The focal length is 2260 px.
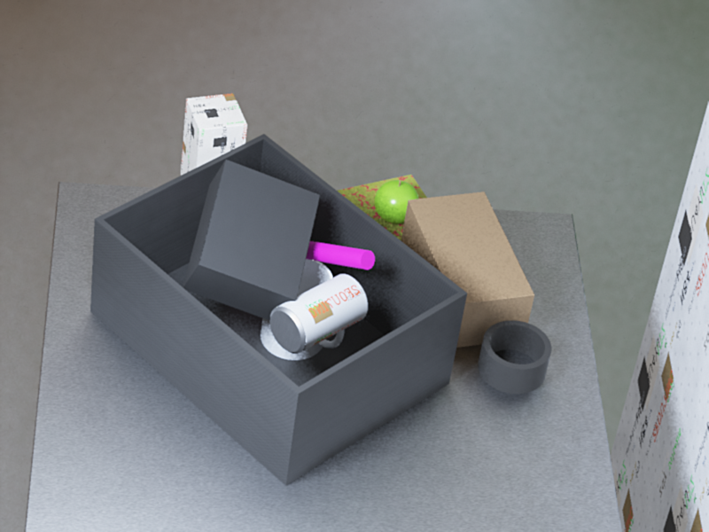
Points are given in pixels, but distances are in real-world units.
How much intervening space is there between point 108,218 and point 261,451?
0.372 meters

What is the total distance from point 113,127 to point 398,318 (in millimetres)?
1639

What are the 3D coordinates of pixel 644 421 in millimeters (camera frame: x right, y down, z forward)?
(451, 241, 3506)

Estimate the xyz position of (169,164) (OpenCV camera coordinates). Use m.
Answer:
(-0.369, -0.203, 4.512)

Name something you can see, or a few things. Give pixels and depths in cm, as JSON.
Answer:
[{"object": "can", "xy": [319, 314], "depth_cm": 290.5}, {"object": "box", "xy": [471, 259], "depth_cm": 312.5}]

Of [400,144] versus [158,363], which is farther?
[400,144]

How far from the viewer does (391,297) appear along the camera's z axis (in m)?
3.065

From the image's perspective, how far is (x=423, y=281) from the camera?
2.996 m

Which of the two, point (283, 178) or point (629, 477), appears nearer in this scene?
point (283, 178)

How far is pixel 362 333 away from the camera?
311.2 centimetres

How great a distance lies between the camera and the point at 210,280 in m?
2.906

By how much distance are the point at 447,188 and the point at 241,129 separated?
148.8 centimetres

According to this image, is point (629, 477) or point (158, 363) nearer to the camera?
point (158, 363)

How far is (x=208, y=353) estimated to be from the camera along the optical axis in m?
2.900

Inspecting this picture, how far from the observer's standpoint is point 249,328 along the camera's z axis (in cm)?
309.4

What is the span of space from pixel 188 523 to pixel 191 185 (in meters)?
0.496

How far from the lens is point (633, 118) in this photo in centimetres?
479.0

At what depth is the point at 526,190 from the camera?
4.577 metres
